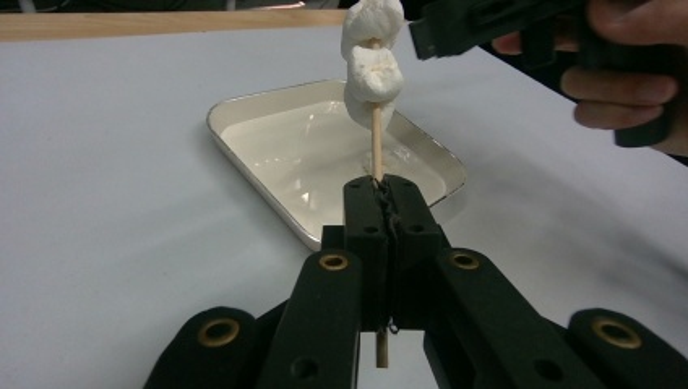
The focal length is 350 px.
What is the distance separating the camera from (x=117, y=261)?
16.7 centimetres

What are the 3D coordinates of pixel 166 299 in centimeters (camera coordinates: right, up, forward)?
(-8.1, -4.8, 16.0)

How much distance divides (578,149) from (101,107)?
0.45 meters

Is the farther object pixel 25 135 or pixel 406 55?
pixel 406 55

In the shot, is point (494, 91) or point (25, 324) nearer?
point (25, 324)

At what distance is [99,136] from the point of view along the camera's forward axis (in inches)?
8.63

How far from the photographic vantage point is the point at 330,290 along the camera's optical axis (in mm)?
62

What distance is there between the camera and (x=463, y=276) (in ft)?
0.22

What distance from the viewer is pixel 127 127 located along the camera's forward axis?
0.23 meters

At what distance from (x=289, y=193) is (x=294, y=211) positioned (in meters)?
0.01

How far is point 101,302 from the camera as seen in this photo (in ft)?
0.50

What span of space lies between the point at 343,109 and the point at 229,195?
0.465 feet

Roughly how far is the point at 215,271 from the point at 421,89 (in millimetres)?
303

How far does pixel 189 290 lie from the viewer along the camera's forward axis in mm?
166

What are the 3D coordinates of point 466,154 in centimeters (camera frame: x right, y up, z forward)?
(11.2, 3.6, 31.7)

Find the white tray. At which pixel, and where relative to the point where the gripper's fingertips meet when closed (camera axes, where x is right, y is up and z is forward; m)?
[244, 114], offset (-0.083, 0.066, 0.147)

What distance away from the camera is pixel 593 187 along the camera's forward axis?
337 millimetres

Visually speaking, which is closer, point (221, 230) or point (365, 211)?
point (365, 211)
